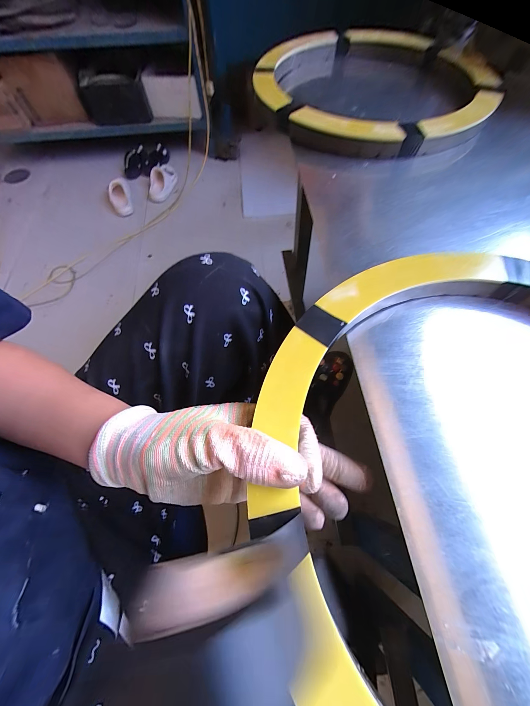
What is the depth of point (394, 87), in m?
0.371
